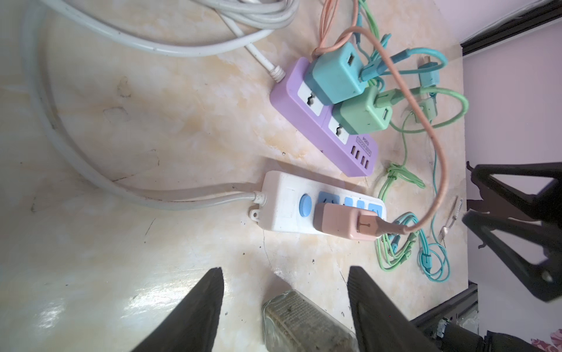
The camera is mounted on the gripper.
Vector, fingertips to the plug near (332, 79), camera axes x right, y up, z forward, cm. (4.5, 12.6, 8.6)
Compute the offset of the power strip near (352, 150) from the fingertips (where they meet when closed) in the camera frame, x right, y up, z forward, in cm. (8.6, 7.0, 15.2)
